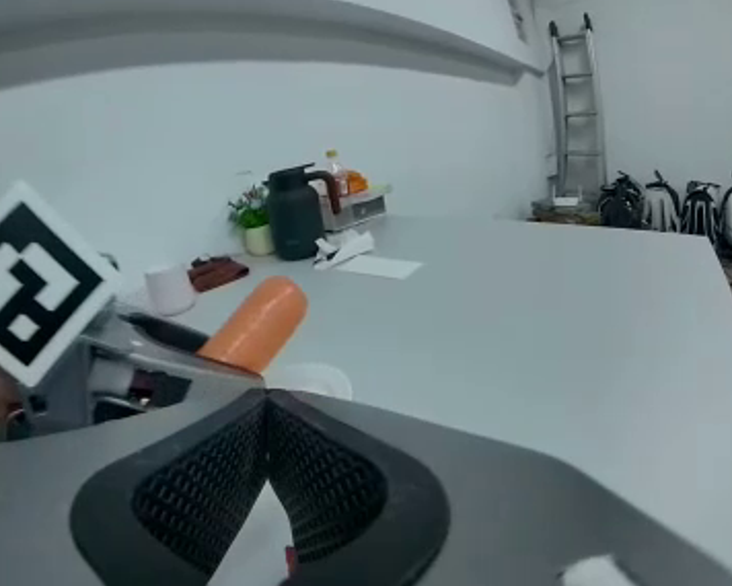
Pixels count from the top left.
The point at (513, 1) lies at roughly 69.7 inches from the camera.
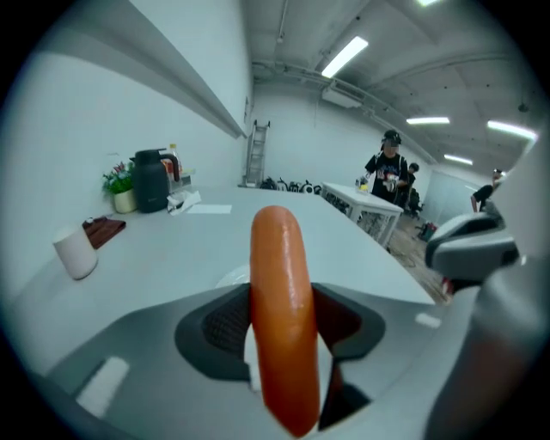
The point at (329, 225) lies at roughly 17.4 inches from the camera.
